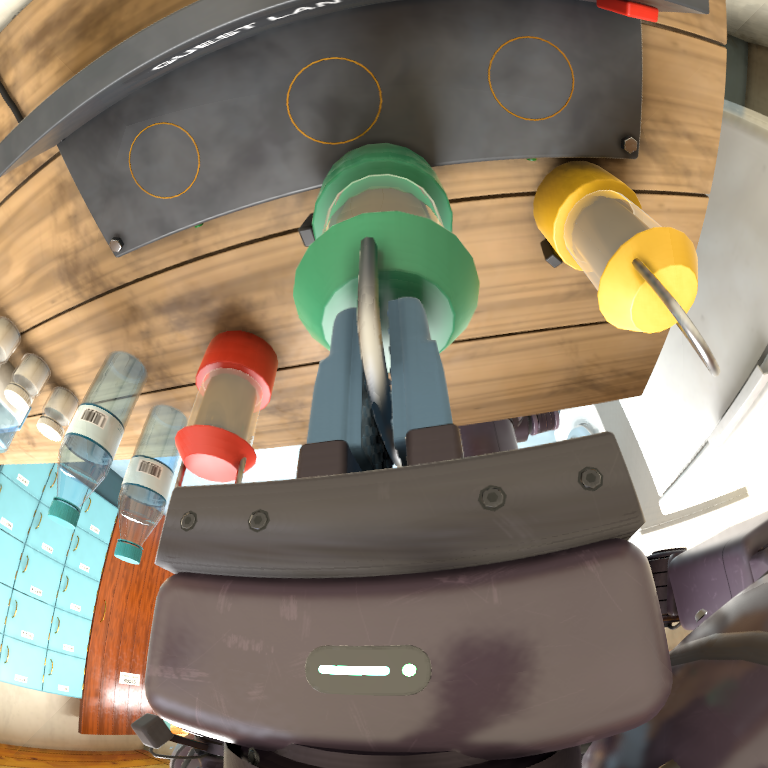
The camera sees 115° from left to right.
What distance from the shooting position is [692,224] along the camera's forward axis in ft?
0.856

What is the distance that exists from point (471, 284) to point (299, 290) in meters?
0.067

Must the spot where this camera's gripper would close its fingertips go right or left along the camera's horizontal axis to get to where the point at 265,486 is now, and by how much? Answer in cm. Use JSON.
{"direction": "left", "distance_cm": 2.5}

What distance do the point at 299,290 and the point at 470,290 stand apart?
0.066 metres

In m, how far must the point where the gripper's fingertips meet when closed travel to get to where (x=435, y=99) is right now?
0.181

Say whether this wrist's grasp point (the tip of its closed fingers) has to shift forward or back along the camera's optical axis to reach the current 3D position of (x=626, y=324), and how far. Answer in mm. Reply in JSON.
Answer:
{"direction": "forward", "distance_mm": 64}

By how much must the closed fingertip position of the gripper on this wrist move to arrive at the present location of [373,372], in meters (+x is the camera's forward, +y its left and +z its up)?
(-0.038, 0.004, -0.010)

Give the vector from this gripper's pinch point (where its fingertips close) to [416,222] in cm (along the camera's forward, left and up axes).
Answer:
(-0.5, -1.0, 4.3)

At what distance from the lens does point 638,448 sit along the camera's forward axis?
1.211 meters

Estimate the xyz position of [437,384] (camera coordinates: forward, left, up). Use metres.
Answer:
(0.088, -0.012, 0.000)

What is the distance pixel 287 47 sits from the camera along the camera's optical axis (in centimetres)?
16.3

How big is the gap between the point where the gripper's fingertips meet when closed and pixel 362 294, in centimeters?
3.3

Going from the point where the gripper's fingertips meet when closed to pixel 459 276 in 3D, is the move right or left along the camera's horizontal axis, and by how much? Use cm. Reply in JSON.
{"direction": "right", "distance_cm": 2.6}

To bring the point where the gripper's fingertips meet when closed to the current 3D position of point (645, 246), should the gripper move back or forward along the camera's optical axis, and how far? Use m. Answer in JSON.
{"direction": "forward", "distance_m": 0.031}

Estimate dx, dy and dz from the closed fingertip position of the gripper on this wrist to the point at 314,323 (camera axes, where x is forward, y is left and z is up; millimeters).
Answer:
(14, 29, 10)

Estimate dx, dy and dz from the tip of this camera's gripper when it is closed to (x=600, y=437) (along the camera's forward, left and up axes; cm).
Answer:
(-6.9, -3.8, -2.3)

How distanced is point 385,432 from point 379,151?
0.544ft

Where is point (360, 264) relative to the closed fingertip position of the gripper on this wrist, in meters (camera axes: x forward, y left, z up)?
(-0.018, 0.009, 0.023)

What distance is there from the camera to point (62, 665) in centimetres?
129.1

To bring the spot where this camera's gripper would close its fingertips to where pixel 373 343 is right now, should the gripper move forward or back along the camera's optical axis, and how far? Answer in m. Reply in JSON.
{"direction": "back", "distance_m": 0.038}
